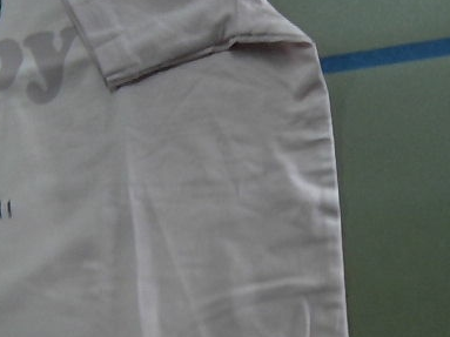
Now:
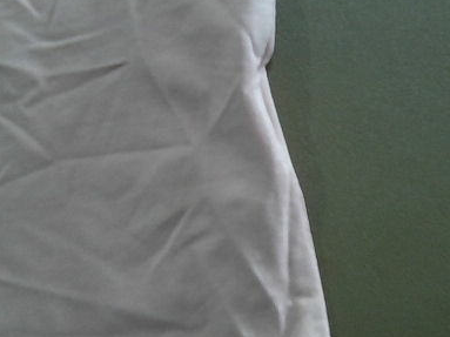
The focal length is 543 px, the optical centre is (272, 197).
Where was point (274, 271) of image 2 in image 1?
out of view
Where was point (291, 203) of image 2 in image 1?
out of view
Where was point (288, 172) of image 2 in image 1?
out of view
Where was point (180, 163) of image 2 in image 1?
out of view
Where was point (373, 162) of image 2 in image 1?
out of view
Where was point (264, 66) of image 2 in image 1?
out of view
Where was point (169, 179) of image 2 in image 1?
out of view
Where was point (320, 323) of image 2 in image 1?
out of view
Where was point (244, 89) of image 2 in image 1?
out of view
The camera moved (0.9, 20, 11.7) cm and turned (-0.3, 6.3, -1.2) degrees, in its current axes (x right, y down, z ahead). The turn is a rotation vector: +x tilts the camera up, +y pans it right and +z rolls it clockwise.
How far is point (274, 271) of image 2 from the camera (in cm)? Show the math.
Match in image 1: out of view, so can't triangulate
Depth by eye ≈ 15.8 cm
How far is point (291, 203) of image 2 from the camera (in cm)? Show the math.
Match in image 1: out of view, so can't triangulate
Depth by eye ≈ 15.9 cm
